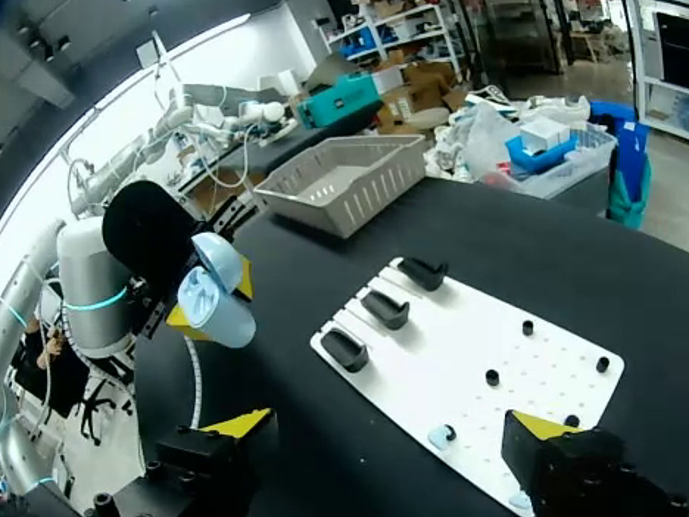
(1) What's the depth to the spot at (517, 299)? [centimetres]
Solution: 28.4 centimeters
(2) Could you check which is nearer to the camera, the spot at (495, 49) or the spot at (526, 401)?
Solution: The spot at (526, 401)
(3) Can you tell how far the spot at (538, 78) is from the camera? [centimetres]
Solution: 334.3 centimeters
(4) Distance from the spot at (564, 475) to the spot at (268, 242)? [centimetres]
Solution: 63.5 centimeters
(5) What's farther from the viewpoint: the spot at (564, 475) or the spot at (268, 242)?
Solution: The spot at (268, 242)
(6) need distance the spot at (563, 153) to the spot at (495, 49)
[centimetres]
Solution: 342.4 centimeters
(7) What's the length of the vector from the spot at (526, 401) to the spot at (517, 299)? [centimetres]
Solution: 11.8 centimeters
